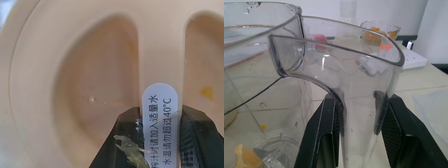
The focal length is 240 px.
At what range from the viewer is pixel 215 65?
0.098 m

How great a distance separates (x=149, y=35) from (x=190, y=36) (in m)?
0.025

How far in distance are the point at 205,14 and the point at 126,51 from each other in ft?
0.105

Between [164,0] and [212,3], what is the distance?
0.055ft

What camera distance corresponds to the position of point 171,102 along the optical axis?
0.275ft

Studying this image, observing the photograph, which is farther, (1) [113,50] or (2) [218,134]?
(1) [113,50]

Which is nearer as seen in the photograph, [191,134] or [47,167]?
[191,134]

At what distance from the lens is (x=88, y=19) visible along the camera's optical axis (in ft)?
0.279

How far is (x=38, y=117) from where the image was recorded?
0.095m

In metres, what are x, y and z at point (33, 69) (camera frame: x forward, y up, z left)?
(0.090, 0.005, 0.028)

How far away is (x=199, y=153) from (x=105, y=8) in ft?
0.182

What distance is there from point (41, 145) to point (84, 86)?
30mm

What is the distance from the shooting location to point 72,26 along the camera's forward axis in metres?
0.086

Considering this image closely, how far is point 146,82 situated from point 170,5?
27 mm

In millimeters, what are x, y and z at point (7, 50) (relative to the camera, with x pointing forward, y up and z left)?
(90, 12, 37)

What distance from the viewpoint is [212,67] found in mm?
99

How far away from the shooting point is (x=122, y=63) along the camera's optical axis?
98mm

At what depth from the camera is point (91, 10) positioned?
84mm

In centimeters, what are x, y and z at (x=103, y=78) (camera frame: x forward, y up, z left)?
(10.3, 0.2, 0.3)

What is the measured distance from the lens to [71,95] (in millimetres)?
102

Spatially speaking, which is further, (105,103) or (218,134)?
(105,103)
